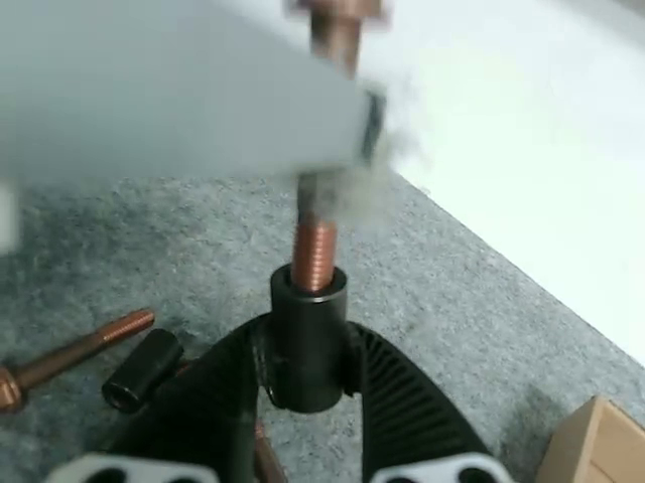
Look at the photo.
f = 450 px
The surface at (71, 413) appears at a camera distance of 176 mm.
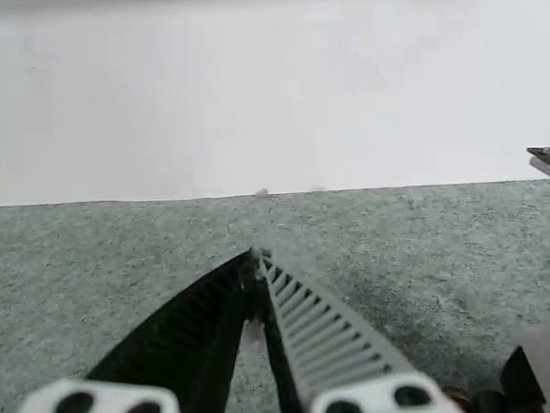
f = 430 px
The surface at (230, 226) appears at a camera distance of 392 mm.
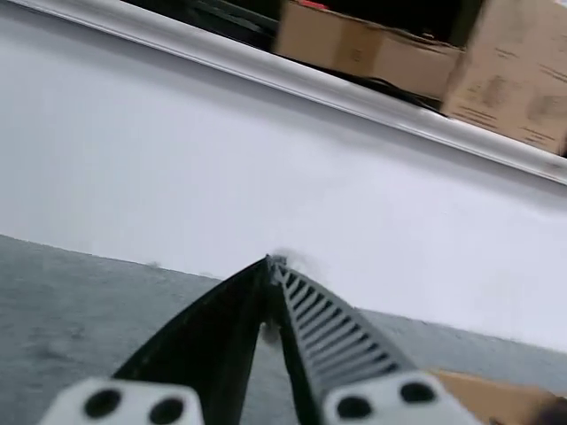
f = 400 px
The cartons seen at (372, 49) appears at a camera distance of 428 mm.
